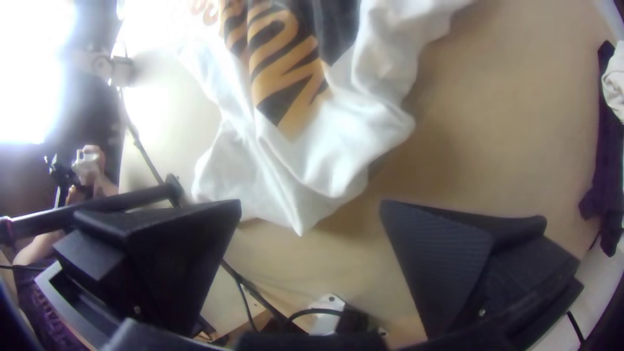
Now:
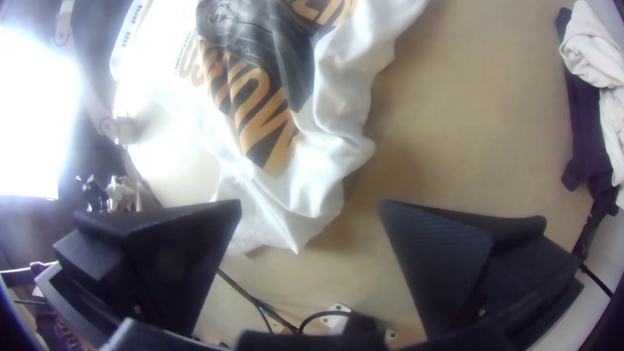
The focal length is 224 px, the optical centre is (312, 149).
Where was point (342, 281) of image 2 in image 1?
[342, 271]
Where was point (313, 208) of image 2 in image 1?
[335, 185]
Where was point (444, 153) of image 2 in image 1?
[483, 148]
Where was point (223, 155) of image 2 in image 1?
[227, 103]
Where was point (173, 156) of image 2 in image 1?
[168, 102]
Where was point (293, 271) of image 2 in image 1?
[288, 251]
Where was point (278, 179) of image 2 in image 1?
[294, 142]
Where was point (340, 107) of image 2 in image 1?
[384, 69]
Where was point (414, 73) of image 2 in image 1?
[467, 53]
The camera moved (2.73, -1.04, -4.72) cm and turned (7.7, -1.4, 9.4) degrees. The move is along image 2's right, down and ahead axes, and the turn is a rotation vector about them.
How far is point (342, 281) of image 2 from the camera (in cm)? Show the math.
In image 1: (342, 271)
Lens distortion: too large to triangulate
Depth by eye ≈ 26.2 cm
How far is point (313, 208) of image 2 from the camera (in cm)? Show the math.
In image 1: (335, 185)
Lens distortion: small
With the camera's turn undone = (335, 185) rotated by (-7.7, 1.4, -9.4) degrees = (350, 212)
Disparity in x = 350 - 313 = 37 px
Pixels from centre = 350 - 312 = 38 px
Depth = (focal length * move right - pixels from centre * move ahead) / disparity = (224 * 2.73 - 38 * (-4.72)) / 37 = (611.52 - (-179.36)) / 37 = 790.88 / 37 = 21.4 cm
